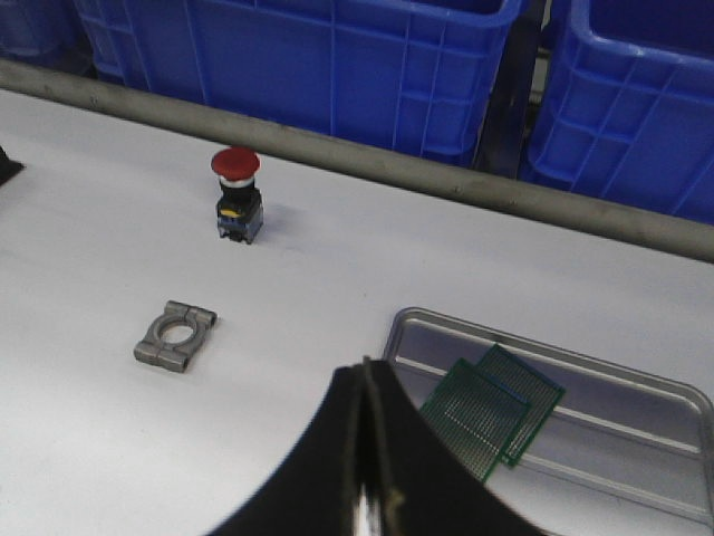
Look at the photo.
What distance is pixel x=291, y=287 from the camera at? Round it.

around 45 cm

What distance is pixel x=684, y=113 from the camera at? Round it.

around 42 cm

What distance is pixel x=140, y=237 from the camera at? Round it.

around 48 cm

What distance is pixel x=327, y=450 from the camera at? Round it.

around 8 cm

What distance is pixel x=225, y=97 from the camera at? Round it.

around 56 cm

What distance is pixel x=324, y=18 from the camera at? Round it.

around 45 cm

